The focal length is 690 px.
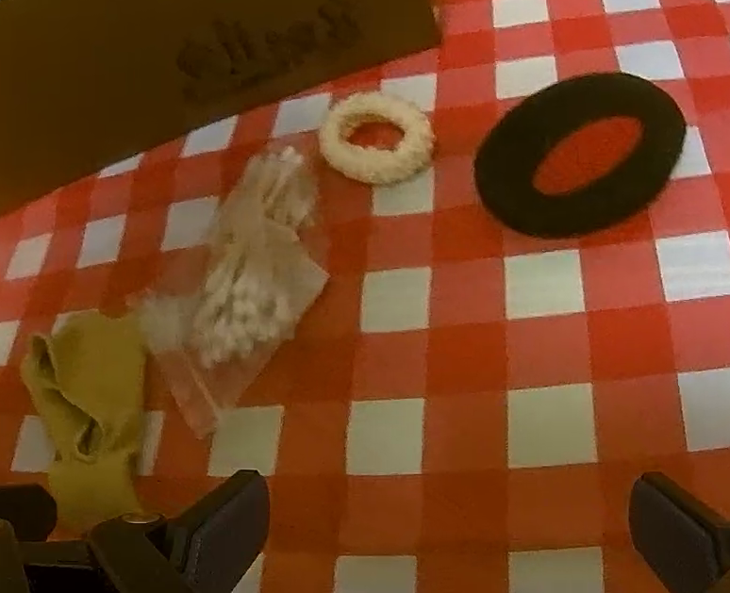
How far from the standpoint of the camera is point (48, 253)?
0.354m

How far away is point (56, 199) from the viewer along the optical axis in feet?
1.226

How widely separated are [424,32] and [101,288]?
198mm

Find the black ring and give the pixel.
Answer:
[579,153]

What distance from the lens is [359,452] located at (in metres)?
0.233

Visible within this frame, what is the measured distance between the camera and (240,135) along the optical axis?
1.127 feet

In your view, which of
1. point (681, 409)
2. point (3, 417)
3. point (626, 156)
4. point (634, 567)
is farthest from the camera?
point (3, 417)

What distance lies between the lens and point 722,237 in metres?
0.229

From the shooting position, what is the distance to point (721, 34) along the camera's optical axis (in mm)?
279

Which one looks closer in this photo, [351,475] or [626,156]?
[351,475]

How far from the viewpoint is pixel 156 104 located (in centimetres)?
33.9

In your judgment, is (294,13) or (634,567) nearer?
(634,567)

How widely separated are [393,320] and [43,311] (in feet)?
0.620

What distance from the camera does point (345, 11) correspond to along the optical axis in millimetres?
310

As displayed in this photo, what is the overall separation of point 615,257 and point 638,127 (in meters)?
0.057

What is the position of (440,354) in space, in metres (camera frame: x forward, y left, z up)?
(0.243, -0.026, -0.020)

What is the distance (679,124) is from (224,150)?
21.1cm

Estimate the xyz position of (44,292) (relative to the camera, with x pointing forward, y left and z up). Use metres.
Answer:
(0.339, 0.166, 0.003)
